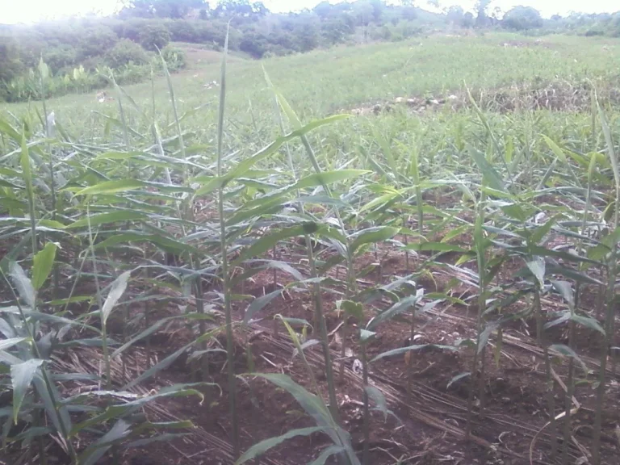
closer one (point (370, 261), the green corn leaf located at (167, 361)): the green corn leaf located at (167, 361)
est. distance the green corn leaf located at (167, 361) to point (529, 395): 0.63 metres
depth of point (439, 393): 1.41 metres
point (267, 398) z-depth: 1.40 metres
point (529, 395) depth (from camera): 1.39 metres
